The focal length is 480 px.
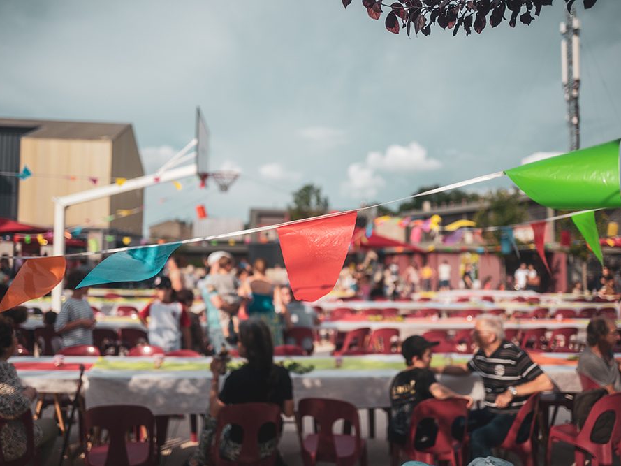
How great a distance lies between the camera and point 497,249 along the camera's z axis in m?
20.9

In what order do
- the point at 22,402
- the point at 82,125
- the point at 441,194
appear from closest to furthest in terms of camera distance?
the point at 22,402 < the point at 82,125 < the point at 441,194

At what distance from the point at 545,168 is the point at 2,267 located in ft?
32.7

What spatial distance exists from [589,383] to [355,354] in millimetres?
2112

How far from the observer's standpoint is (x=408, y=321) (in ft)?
26.8

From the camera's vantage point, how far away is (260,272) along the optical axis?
592 cm

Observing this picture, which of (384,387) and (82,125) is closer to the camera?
(384,387)

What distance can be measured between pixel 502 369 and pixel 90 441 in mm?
3385

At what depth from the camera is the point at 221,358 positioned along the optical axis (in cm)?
345

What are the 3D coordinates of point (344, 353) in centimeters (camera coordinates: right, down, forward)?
(36, 129, 511)

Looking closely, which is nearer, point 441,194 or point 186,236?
point 186,236

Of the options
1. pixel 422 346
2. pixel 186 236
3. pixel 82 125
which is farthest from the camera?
pixel 186 236

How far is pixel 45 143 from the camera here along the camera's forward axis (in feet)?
79.8

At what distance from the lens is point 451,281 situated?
27.4m

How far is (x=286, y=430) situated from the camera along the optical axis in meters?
4.84

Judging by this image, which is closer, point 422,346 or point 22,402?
point 22,402

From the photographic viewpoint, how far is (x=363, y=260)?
1273 inches

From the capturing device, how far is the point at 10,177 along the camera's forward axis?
23176mm

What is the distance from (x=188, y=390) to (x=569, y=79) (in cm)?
1597

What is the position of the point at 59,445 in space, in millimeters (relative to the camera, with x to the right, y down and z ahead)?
(-2284, 1929, 4355)

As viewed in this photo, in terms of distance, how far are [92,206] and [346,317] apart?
19.3 meters

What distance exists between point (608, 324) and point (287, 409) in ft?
8.39

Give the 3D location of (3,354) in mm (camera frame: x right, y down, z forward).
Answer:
(-1884, 747, 2945)
